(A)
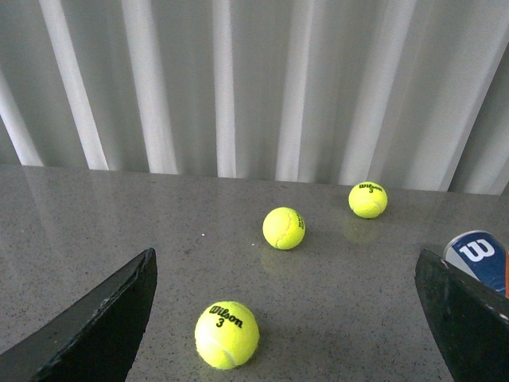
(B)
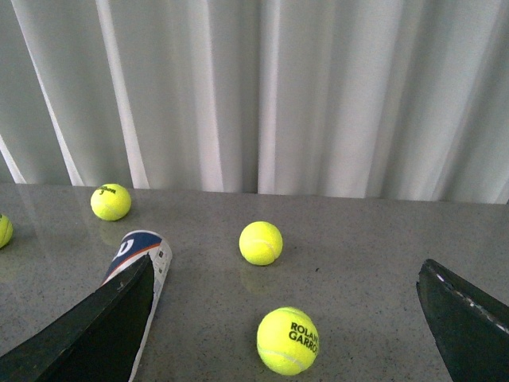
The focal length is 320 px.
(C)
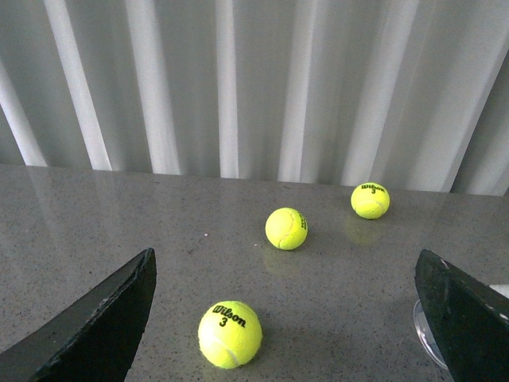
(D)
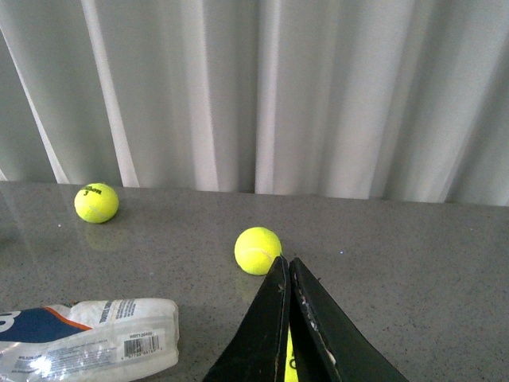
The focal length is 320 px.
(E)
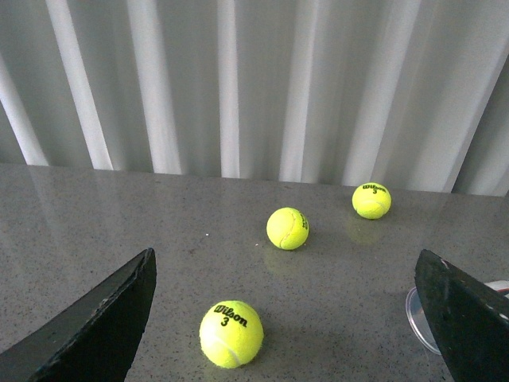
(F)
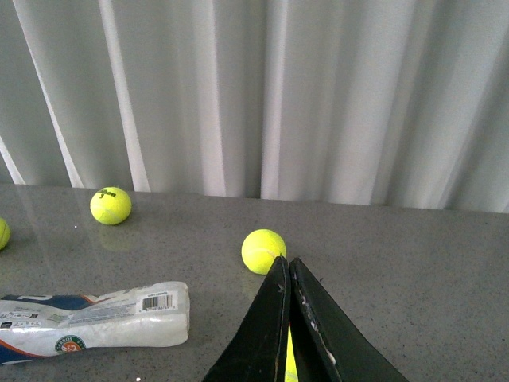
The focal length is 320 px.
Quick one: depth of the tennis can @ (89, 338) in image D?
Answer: Approx. 292 millimeters.
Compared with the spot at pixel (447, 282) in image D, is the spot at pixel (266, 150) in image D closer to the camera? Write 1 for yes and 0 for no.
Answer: 0
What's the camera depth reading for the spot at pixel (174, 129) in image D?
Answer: Approx. 620 millimeters.
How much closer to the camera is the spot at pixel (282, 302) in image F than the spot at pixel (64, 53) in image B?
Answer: 493 millimeters.
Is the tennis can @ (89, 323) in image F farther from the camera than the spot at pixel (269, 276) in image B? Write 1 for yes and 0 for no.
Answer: 0
